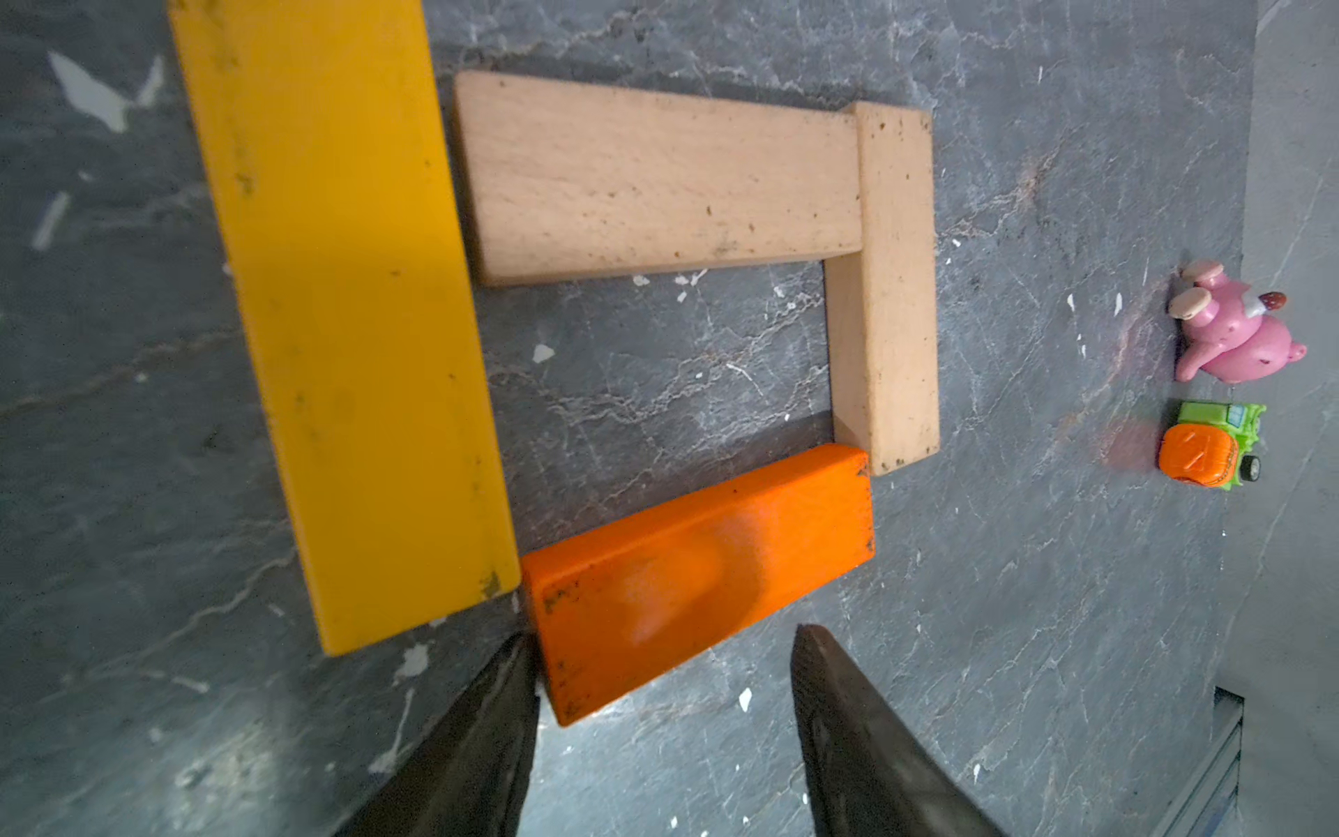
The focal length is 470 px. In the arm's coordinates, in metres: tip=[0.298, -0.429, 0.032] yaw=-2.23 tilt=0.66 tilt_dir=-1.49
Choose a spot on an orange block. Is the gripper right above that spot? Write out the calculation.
Orange block: at (696, 566)
Going straight down, the gripper lands at: (662, 659)
Gap right in the image ~ 0.009 m
Gap up in the image ~ 0.017 m
Image right, in the arm's axes = (cos(yaw), sin(yaw)) = (cos(-2.23), sin(-2.23)) = (-0.612, -0.790)
Image up, in the arm's axes = (-sin(yaw), cos(yaw)) = (0.790, -0.612)
Move = gap right * image right + gap up * image up = 0.009 * (-0.612, -0.790) + 0.017 * (0.790, -0.612) = (0.008, -0.018) m
New position = tip + move = (0.298, -0.429) + (0.008, -0.018) = (0.306, -0.447) m
Distance to move = sqrt(0.008**2 + (-0.018)**2) = 0.01970 m
Lined up (within 0.02 m)? 0.01970 < 0.02, so yes
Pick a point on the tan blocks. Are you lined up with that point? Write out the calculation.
Tan blocks: at (651, 181)
Going straight down, the gripper lands at: (662, 659)
Gap right in the image ~ -0.004 m
Gap up in the image ~ 0.090 m
Image right, in the arm's axes = (cos(yaw), sin(yaw)) = (cos(-2.23), sin(-2.23)) = (-0.612, -0.790)
Image up, in the arm's axes = (-sin(yaw), cos(yaw)) = (0.790, -0.612)
Move = gap right * image right + gap up * image up = -0.004 * (-0.612, -0.790) + 0.090 * (0.790, -0.612) = (0.074, -0.052) m
New position = tip + move = (0.298, -0.429) + (0.074, -0.052) = (0.372, -0.481) m
Distance to move = sqrt(0.074**2 + (-0.052)**2) = 0.090 m
Lined up (within 0.02 m)? 0.090 >= 0.02, so no
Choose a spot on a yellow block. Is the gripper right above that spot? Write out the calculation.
Yellow block: at (341, 326)
Going straight down, the gripper lands at: (662, 659)
Gap right in the image ~ -0.053 m
Gap up in the image ~ 0.062 m
Image right, in the arm's axes = (cos(yaw), sin(yaw)) = (cos(-2.23), sin(-2.23)) = (-0.612, -0.790)
Image up, in the arm's axes = (-sin(yaw), cos(yaw)) = (0.790, -0.612)
Move = gap right * image right + gap up * image up = -0.053 * (-0.612, -0.790) + 0.062 * (0.790, -0.612) = (0.081, 0.004) m
New position = tip + move = (0.298, -0.429) + (0.081, 0.004) = (0.379, -0.425) m
Distance to move = sqrt(0.081**2 + 0.004**2) = 0.081 m
Lined up (within 0.02 m)? 0.081 >= 0.02, so no
